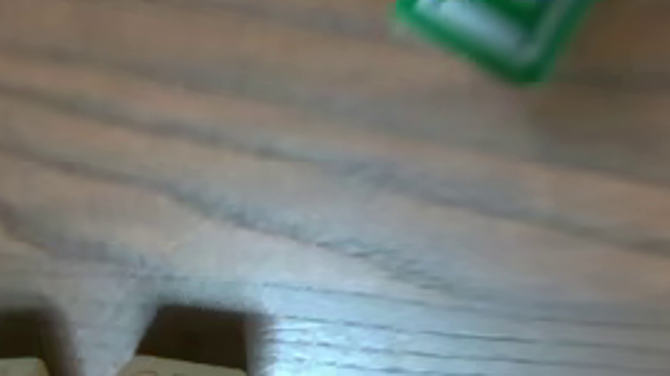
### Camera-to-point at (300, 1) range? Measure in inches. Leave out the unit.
7.0

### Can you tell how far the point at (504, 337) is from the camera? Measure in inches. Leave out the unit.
7.4

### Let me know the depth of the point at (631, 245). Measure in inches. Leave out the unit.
7.0

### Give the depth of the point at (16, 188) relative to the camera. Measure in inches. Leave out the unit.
7.8

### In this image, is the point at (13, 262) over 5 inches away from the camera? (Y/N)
Y.

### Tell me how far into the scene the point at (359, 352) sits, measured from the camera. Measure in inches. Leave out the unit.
7.7

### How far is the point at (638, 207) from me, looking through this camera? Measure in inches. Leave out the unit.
7.0

